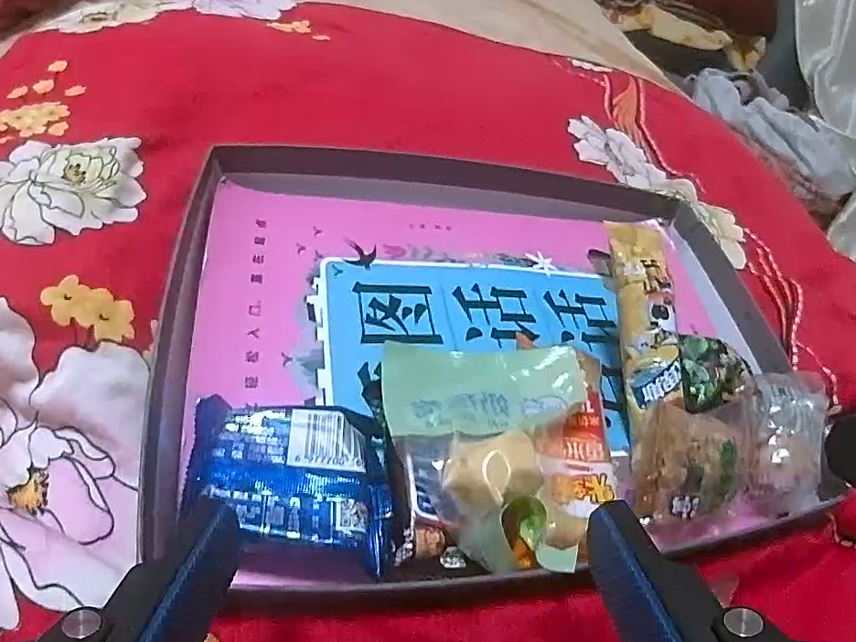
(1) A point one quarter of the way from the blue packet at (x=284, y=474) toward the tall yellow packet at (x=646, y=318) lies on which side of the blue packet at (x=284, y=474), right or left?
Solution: right
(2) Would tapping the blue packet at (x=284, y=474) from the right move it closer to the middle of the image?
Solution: no
